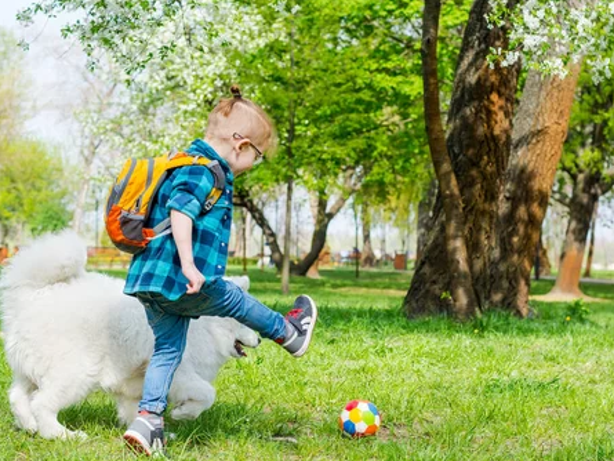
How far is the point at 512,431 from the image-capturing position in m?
4.87

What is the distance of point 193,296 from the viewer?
4125 millimetres

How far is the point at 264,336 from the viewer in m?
4.51

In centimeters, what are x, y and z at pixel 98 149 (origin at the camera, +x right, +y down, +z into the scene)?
(-1172, -454, 4847)

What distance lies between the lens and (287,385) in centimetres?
613

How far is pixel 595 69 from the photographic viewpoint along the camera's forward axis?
8745mm

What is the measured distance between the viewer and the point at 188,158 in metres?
4.22

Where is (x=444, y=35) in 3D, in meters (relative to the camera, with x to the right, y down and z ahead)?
(3.49, -4.94, 22.05)

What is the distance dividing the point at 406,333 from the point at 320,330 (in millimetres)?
931

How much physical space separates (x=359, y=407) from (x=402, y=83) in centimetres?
1810

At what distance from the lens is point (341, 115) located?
22.2 metres

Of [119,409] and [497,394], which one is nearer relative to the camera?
[119,409]

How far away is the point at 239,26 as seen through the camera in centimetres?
2196

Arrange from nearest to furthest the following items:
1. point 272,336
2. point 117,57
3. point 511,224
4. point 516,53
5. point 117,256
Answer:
1. point 272,336
2. point 516,53
3. point 117,57
4. point 511,224
5. point 117,256

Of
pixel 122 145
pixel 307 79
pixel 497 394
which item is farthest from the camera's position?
pixel 122 145

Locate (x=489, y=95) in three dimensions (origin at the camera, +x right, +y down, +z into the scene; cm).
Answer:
(231, -171, 1107)

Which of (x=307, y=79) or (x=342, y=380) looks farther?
(x=307, y=79)

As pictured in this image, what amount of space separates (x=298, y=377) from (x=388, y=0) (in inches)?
658

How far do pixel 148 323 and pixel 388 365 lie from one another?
3.20 meters

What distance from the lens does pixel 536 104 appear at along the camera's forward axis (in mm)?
13633

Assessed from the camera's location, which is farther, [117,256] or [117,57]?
[117,256]

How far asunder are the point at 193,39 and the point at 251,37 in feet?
40.4

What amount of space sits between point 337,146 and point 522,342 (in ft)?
42.8
